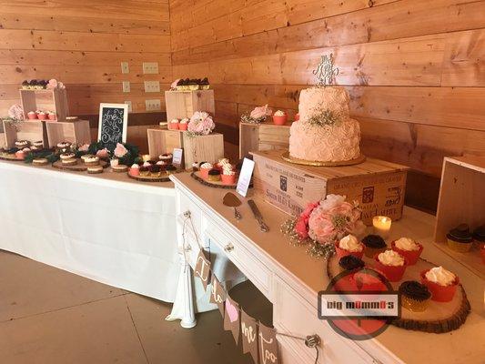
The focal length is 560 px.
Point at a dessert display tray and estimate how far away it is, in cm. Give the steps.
Location: (434, 309)
Edge pixels: (328, 258), (463, 322)
Size in the image = √((463 - 328)² + (322 - 258)²) = 149 px
True size ≈ 32.7 cm
Distance = focal length × true size / size in the image = 560 × 32.7 / 149 = 122.9 cm
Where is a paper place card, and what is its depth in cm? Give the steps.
Location: (245, 177)
Edge pixels: (241, 195), (249, 159)
Size in the image = √((249 - 241)² + (195 - 159)²) = 37 px
True size ≈ 13.4 cm
Distance = focal length × true size / size in the image = 560 × 13.4 / 37 = 202.8 cm
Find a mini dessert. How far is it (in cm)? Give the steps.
Location: (440, 283)
Edge pixels: (424, 270), (453, 296)
Size in the image = √((453 - 424)² + (296 - 270)²) = 39 px
True size ≈ 8.8 cm
Distance = focal length × true size / size in the image = 560 × 8.8 / 39 = 126.4 cm
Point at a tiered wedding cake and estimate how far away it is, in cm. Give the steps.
Location: (325, 126)
Edge pixels: (321, 71), (327, 161)
Size in the image = √((327 - 321)² + (161 - 71)²) = 90 px
True size ≈ 28.3 cm
Distance = focal length × true size / size in the image = 560 × 28.3 / 90 = 176.1 cm
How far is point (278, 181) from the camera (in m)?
1.83
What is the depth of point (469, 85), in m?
1.70
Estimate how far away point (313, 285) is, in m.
1.36
